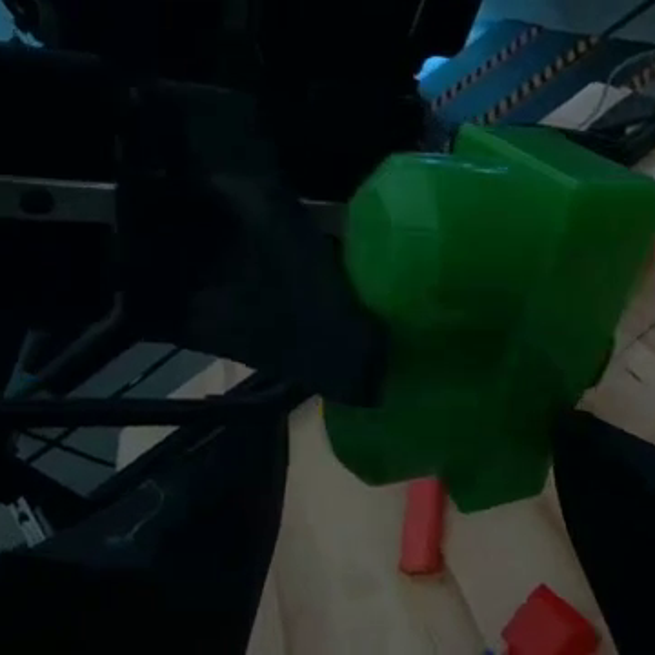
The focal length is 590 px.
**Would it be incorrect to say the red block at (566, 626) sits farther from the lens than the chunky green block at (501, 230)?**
No

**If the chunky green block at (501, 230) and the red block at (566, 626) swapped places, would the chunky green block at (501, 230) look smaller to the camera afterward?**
Yes

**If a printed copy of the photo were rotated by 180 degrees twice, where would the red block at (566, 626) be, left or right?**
Right

